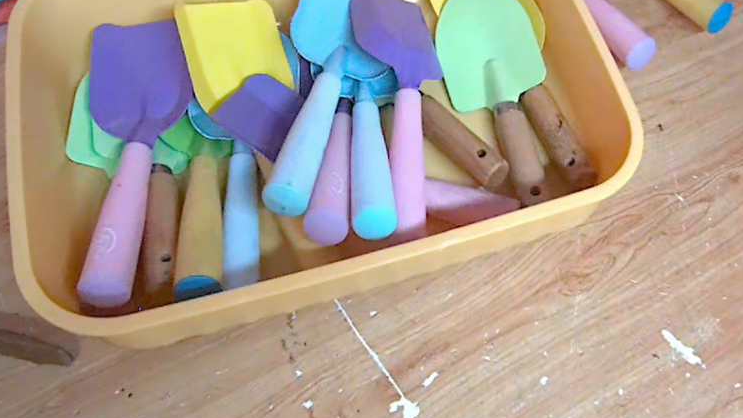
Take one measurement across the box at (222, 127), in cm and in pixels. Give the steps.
Actual size ~ 35.8 cm
Opposite edges: (8, 179), (600, 37)
Size in the image = sqrt((600 - 8)**2 + (179 - 37)**2) = 609 px
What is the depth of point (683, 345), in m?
0.426
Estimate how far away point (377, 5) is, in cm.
47.6
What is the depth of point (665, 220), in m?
0.468
